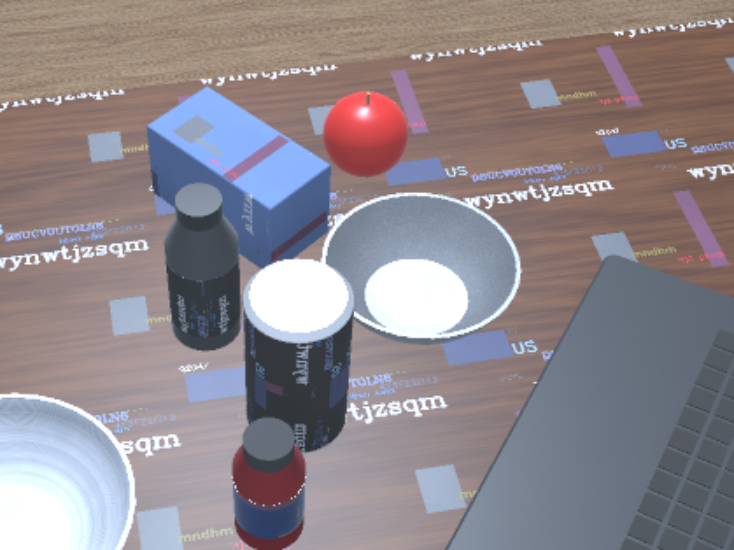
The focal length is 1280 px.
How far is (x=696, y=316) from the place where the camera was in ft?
2.98

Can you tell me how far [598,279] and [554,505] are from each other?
0.20 m

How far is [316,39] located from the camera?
2.64m

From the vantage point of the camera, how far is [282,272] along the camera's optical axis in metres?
0.77

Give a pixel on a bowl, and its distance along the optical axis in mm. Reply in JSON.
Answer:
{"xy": [424, 267], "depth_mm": 938}

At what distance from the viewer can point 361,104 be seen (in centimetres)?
96.9

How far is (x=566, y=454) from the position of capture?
2.701 feet

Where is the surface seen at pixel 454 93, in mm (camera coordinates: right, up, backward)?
(72, 149, -1077)

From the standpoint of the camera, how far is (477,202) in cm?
99.2

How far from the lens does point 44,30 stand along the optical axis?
8.604 feet

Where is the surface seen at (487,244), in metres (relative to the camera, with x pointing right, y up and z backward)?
(0.086, 0.021, -0.925)

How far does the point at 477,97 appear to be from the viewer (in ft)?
3.53

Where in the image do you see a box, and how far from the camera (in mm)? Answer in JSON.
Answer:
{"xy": [246, 174], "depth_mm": 901}

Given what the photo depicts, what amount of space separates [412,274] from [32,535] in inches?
13.04

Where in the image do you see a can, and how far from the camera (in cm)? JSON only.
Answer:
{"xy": [298, 349], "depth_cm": 74.2}
